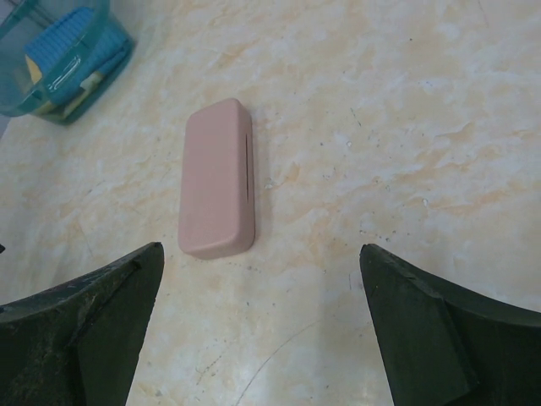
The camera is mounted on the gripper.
Along the gripper's pointing direction, the pink case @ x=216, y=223 lies ahead of the fingertips by 95 millimeters.
Measured sideways from the fingers, the position of the pink case is 43 millimeters to the left.
